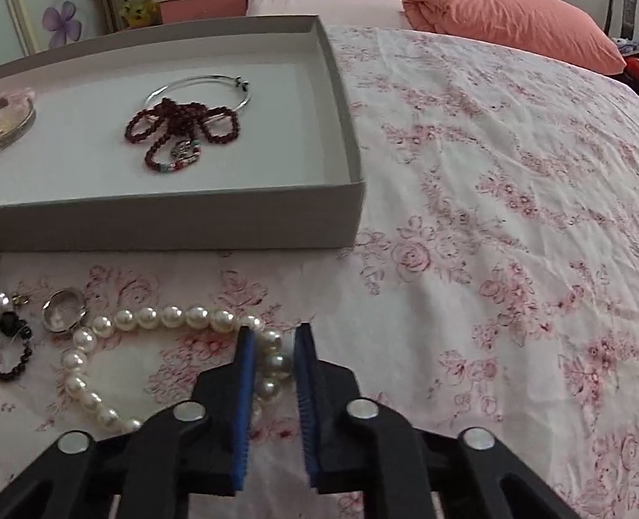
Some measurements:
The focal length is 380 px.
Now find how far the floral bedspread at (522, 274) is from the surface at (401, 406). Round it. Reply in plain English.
approx 3 inches
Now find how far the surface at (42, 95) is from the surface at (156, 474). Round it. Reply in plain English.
approx 13 inches
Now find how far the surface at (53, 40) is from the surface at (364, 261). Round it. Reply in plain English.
approx 73 inches
